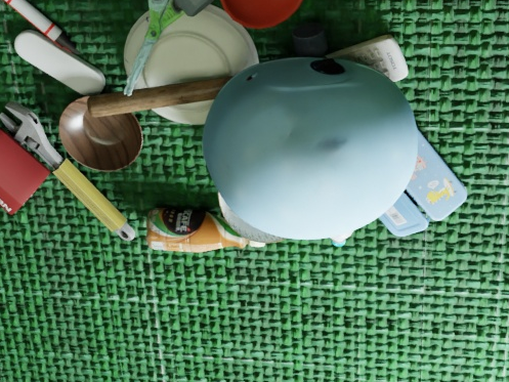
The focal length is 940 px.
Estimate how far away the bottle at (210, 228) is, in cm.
132.7
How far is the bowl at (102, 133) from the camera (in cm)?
130.1
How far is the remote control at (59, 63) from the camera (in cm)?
128.0
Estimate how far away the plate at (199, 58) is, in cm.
123.4
